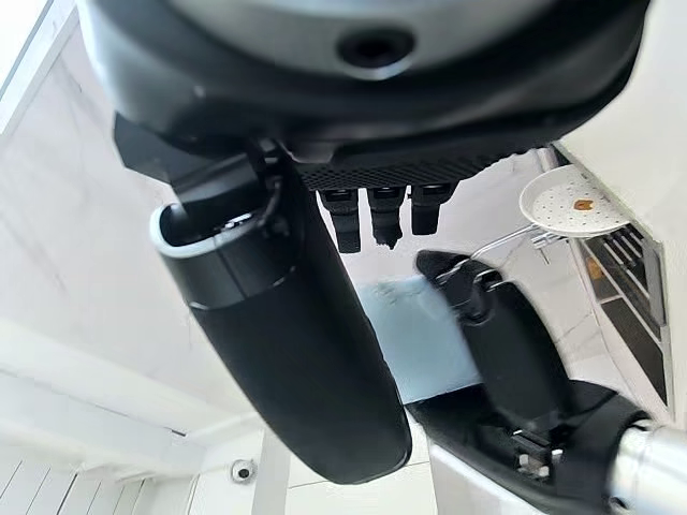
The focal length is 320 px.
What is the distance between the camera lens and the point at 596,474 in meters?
0.176

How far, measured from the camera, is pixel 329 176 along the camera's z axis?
0.263ft

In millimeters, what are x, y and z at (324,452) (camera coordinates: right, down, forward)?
(-5, 53, 95)

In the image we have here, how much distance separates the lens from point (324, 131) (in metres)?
0.052

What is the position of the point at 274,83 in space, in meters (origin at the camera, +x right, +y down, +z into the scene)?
(-0.010, -0.026, 0.046)

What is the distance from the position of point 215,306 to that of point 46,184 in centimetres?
111.1

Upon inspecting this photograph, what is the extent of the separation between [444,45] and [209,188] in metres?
0.045

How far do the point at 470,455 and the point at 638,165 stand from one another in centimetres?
36.5

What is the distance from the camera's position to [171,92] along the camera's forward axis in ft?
0.150

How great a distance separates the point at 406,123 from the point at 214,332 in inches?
2.23

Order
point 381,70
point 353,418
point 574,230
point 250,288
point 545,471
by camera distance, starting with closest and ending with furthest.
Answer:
point 381,70 → point 250,288 → point 353,418 → point 545,471 → point 574,230

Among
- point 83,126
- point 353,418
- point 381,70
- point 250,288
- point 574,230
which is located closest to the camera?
point 381,70

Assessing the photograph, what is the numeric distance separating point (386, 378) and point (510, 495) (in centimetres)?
19.6

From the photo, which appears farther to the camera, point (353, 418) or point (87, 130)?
point (87, 130)

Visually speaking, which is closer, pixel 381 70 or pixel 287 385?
pixel 381 70

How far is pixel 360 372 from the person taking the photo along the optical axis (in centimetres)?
8.7

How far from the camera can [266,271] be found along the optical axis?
2.59 inches

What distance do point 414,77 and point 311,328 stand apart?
0.172 feet

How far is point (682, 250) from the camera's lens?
13.92 inches

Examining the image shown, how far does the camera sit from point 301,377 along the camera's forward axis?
0.259 feet

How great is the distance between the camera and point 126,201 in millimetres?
893

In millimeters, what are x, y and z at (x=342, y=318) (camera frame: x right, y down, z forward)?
(0, 12, 79)

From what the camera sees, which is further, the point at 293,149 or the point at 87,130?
the point at 87,130
